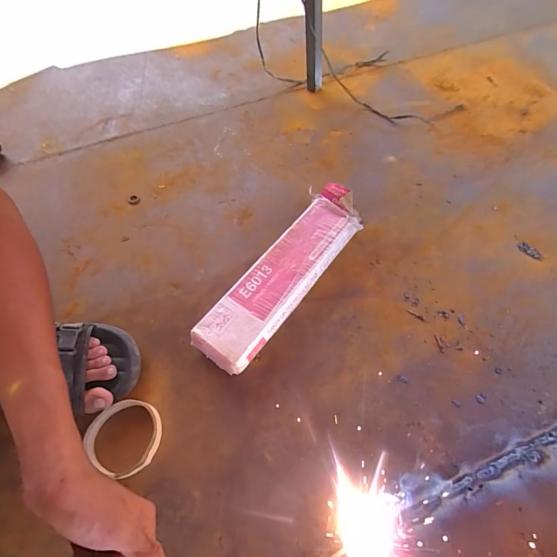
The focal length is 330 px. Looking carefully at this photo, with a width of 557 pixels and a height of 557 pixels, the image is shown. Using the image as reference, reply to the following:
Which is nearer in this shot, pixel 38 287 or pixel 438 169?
pixel 38 287

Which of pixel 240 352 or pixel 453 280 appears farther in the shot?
pixel 453 280

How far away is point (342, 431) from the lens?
412 millimetres

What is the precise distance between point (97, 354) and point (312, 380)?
29.2 centimetres

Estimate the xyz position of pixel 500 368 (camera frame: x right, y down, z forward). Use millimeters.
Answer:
(304, 123, 455)

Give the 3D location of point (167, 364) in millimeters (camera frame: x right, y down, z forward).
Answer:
(-156, 121, 466)

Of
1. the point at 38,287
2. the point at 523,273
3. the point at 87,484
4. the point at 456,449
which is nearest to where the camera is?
the point at 87,484

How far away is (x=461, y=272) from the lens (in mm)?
528

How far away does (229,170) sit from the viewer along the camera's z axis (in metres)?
0.646

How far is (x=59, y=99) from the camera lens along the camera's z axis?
2.550 feet

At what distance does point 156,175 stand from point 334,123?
1.254 feet

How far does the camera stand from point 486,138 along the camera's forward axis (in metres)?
0.685

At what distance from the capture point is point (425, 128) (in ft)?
2.265

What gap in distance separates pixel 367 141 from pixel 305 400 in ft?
1.687

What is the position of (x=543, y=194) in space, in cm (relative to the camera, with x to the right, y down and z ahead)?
(48.8, -15.4, 61.1)

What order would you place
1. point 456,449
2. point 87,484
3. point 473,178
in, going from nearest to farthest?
point 87,484 < point 456,449 < point 473,178

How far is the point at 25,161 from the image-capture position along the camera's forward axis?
2.184ft

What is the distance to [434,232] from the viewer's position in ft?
1.857

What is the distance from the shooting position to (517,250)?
21.81 inches

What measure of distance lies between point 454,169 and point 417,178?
0.232 feet

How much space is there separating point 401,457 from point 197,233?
447 millimetres

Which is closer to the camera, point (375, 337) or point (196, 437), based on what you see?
point (196, 437)

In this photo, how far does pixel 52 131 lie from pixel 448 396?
2.934ft
